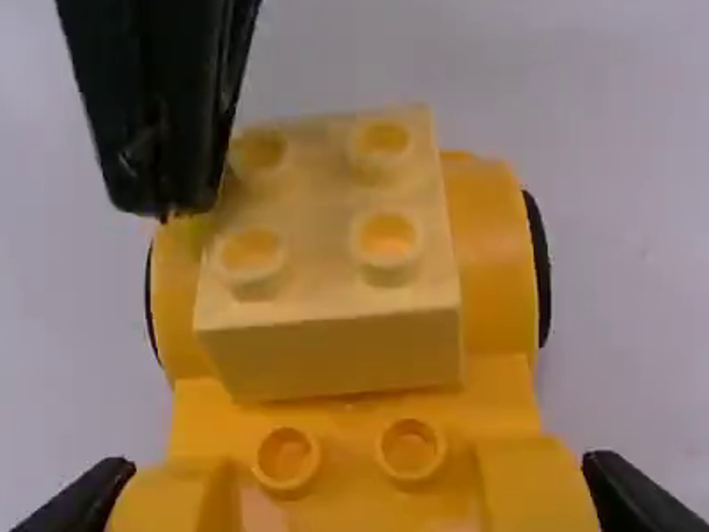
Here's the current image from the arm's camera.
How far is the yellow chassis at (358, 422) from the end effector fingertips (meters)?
0.010 meters.
